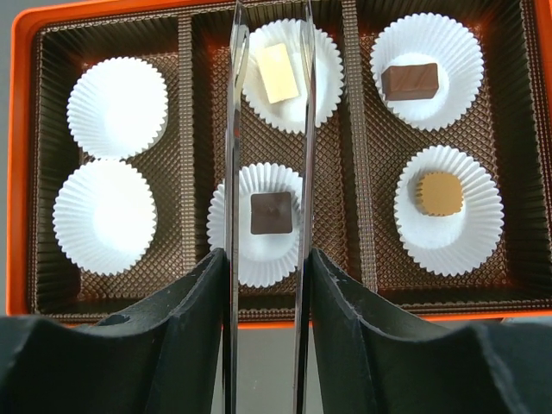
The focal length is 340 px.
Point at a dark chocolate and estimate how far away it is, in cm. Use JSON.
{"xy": [410, 82], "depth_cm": 22.3}
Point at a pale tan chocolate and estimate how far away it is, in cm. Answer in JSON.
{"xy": [440, 197], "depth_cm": 21.2}
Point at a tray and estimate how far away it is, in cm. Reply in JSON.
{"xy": [365, 148], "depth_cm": 19.5}
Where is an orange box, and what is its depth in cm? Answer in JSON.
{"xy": [33, 19], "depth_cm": 21.4}
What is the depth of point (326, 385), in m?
0.10
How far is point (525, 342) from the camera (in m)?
0.03
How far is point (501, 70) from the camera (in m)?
0.21
